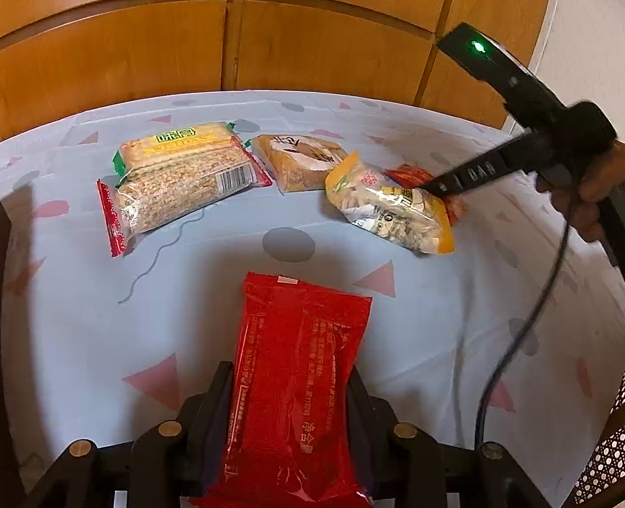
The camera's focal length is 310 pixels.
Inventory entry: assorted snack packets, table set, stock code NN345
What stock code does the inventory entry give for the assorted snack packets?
NN345
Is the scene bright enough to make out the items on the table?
Yes, the lighting is bright enough to see the items clearly, with soft shadows on the cloth.
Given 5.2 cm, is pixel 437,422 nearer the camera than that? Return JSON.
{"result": false}
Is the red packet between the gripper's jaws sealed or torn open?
It looks sealed.
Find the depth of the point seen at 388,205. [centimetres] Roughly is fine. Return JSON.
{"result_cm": 19}
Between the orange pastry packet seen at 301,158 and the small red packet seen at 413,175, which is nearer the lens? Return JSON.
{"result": "orange pastry packet"}
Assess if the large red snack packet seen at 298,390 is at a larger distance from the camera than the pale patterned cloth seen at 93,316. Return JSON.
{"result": false}
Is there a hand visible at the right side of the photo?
Yes, a hand is holding a black device at the right side.
